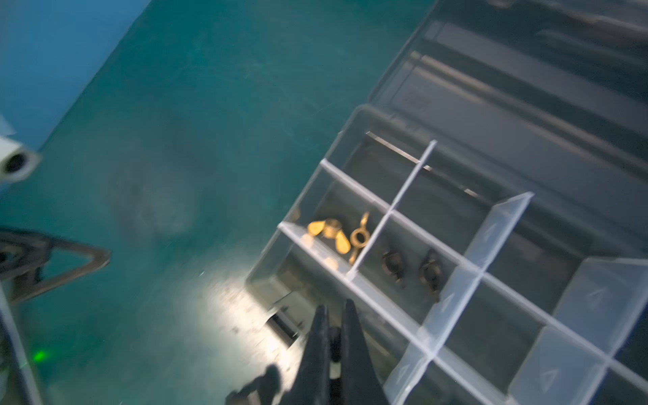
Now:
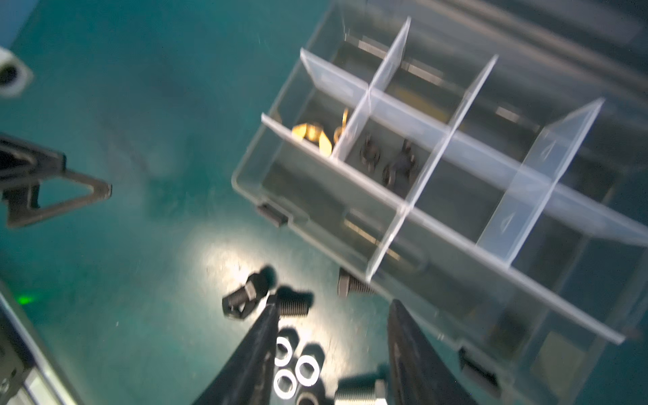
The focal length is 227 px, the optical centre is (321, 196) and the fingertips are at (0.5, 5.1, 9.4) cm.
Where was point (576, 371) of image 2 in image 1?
out of view
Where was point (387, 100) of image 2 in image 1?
[411, 224]
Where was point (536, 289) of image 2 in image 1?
out of view
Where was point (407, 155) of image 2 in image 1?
[432, 266]
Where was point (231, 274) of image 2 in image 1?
[236, 370]
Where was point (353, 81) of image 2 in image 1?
[373, 198]
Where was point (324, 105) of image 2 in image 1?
[344, 198]
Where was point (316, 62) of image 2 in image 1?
[335, 171]
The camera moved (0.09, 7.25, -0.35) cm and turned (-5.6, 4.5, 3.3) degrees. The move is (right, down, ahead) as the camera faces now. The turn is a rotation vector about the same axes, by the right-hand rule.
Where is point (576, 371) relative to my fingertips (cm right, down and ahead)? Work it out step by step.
In image 1: out of view, so can't triangulate
Depth by eye ~ 15.6 cm
Right of the camera ~ 17.5 cm
Down from the camera ~ 11.2 cm
From the fingertips = (right, down, depth) - fingertips = (17.5, 11.2, 15.6) - (0.5, 5.1, 9.4) = (17.0, 6.1, 6.2) cm
Is that point where the fingertips would close? no
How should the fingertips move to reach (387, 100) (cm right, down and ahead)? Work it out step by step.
In image 1: (411, 224)
Lens distortion: small, but non-square pixels can throw off triangulation
Depth by eye ~ 18.4 cm
Right of the camera ~ 5.3 cm
Down from the camera ~ -7.2 cm
From the fingertips = (right, down, depth) - fingertips = (5.3, -7.2, 18.4) - (0.5, 5.1, 9.4) = (4.8, -12.3, 9.0) cm
Is that point where the fingertips would close? no
